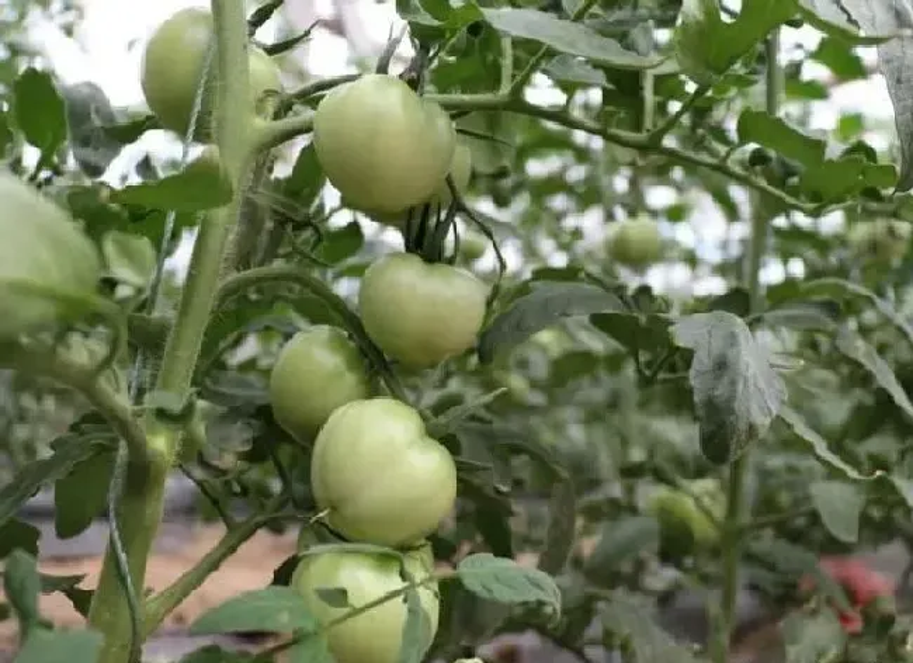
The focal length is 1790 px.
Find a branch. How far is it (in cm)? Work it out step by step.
Location: (204, 568)
Endpoints: (143, 624), (283, 499)
Apparent span = √((283 − 143)² + (624 − 499)²) = 188 px
Real span ≈ 8.9 cm
Depth = focal length × real span / apparent span = 1790 × 8.9 / 188 = 84.7 cm
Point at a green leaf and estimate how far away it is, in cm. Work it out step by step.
Location: (566, 37)
Endpoints: (482, 10), (658, 63)
Apparent span = √((658 − 482)² + (63 − 10)²) = 184 px
Real span ≈ 8.2 cm
Depth = focal length × real span / apparent span = 1790 × 8.2 / 184 = 79.8 cm
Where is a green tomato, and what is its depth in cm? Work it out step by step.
Location: (381, 474)
Endpoints: (333, 412), (430, 533)
Apparent span = √((430 − 333)² + (533 − 412)²) = 155 px
Real span ≈ 7.1 cm
Depth = focal length × real span / apparent span = 1790 × 7.1 / 155 = 82.0 cm
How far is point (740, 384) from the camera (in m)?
0.828
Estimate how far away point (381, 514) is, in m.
0.819
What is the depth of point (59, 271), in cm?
67.1
